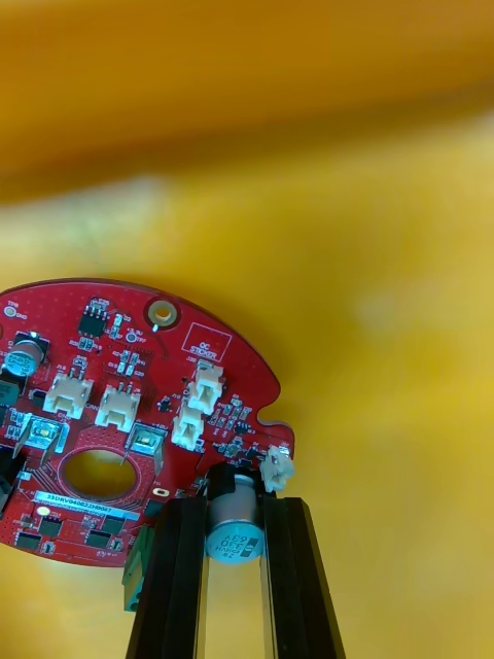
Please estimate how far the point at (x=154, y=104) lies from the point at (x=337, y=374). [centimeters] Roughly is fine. 9
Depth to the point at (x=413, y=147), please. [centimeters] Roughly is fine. 11
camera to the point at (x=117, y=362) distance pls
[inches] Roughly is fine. 4
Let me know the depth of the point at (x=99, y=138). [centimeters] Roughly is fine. 10
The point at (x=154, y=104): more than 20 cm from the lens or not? Nope
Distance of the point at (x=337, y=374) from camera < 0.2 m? Yep
